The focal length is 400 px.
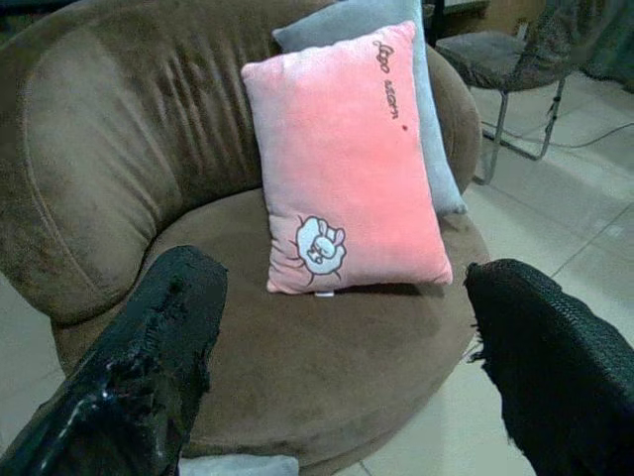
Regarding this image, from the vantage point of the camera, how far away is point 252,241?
0.727 meters

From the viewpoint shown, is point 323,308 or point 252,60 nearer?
point 323,308

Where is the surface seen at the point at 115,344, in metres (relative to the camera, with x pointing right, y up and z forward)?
(-0.030, -0.017, 0.061)

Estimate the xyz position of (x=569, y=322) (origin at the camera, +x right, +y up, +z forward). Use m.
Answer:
(0.044, -0.015, 0.069)

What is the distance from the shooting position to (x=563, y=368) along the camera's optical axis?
68 mm

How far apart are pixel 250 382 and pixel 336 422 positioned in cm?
13.0

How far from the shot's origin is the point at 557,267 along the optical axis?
4.110 ft

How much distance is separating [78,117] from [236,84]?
0.296 metres

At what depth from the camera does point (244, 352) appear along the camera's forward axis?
1.830 ft

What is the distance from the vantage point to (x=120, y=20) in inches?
26.98

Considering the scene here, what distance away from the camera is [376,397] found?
1.857 ft

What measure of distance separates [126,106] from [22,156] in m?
0.203

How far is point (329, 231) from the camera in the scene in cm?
58.1

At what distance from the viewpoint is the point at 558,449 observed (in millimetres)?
69

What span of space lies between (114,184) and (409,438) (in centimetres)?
75.7

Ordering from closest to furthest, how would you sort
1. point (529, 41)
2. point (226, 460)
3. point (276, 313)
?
1. point (226, 460)
2. point (276, 313)
3. point (529, 41)

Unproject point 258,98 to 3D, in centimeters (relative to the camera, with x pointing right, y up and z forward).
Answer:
(-8.9, 21.6, 63.8)

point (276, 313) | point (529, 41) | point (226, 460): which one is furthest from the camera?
point (529, 41)

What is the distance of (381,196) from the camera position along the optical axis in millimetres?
580

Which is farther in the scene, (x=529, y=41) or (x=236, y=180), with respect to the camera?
(x=529, y=41)

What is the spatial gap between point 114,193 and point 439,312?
1.786 ft

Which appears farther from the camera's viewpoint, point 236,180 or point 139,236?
point 236,180

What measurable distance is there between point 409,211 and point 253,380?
0.320 meters
